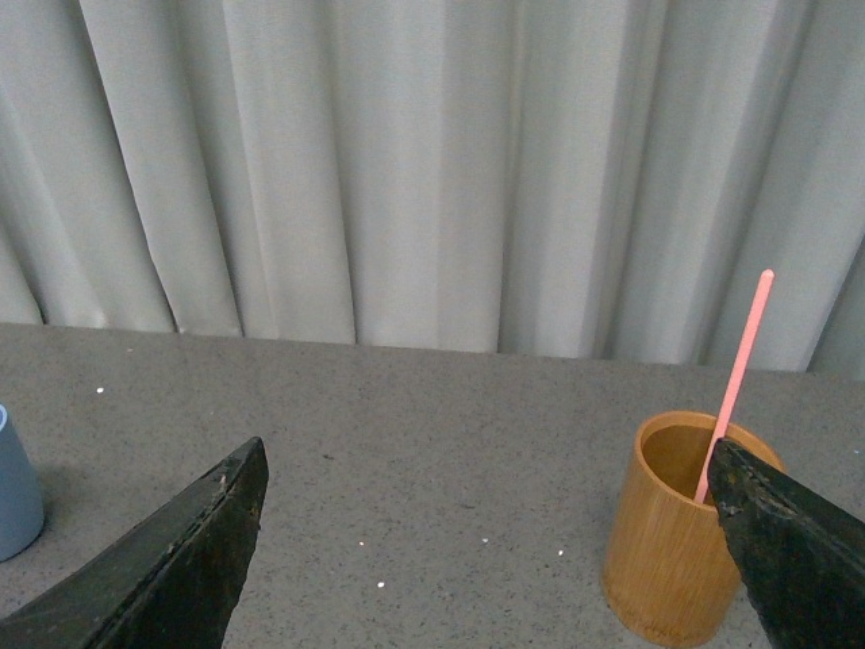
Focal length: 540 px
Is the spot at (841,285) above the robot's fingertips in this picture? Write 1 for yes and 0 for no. 1.
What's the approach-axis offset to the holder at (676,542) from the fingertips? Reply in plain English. The forward offset of the holder at (676,542) from the gripper's fingertips along the tool axis is 5 in.
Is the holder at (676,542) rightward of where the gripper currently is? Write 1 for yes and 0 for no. 1
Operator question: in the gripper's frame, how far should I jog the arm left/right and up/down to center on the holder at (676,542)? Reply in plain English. The in-plane displacement from the gripper axis to the holder at (676,542) amounts to 5 in right and 7 in down.
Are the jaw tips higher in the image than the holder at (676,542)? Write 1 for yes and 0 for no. 1.
